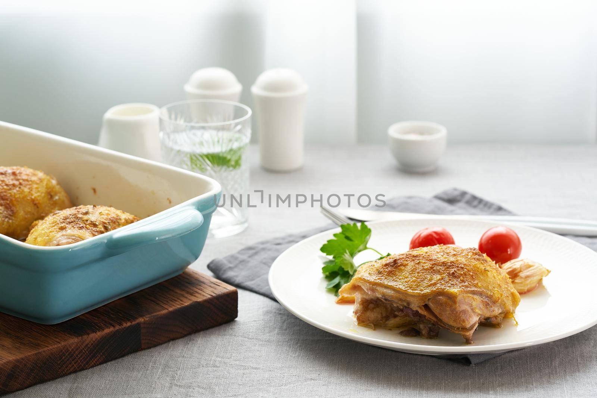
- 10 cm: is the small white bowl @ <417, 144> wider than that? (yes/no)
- no
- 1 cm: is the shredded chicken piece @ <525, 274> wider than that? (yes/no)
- yes
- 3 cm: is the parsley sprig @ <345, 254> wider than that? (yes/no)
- yes
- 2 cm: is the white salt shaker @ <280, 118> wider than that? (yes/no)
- yes
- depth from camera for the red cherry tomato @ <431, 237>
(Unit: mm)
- I'd say 810 mm.
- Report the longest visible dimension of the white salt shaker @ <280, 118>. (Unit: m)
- I'd guess 0.106 m.
